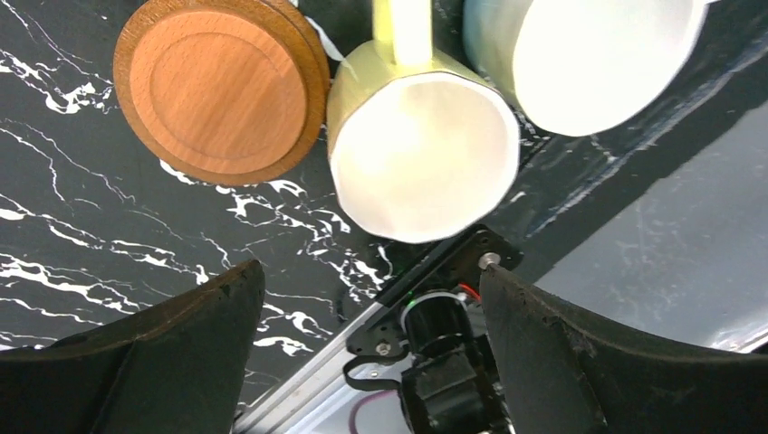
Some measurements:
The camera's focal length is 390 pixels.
Input: Does the brown coaster at (222,74) have to be pushed rightward to align with the gripper, assuming the gripper remains in place?
Output: yes
Input: Looking at the picture, are the fingertips to the right or to the left of the pale yellow mug?
Output: left
Input: Say the robot moves its gripper 190 millimeters forward in the direction it's pointing. Would the fingertips end up past where they'd be level with the brown coaster at (222,74)?
Output: yes
